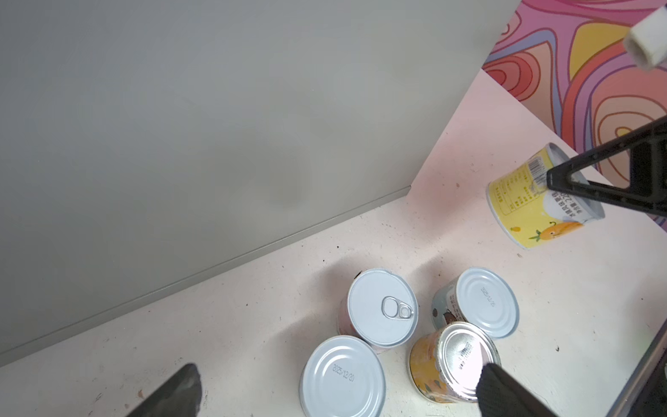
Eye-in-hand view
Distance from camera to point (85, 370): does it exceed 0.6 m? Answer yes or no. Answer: no
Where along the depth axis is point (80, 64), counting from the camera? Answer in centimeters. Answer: roughly 12.7 cm
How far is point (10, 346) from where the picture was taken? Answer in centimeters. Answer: roughly 25.2 cm
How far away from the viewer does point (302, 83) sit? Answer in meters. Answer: roughly 0.190 m
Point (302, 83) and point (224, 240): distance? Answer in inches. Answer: roughly 6.9 in
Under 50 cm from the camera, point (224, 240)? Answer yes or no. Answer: yes
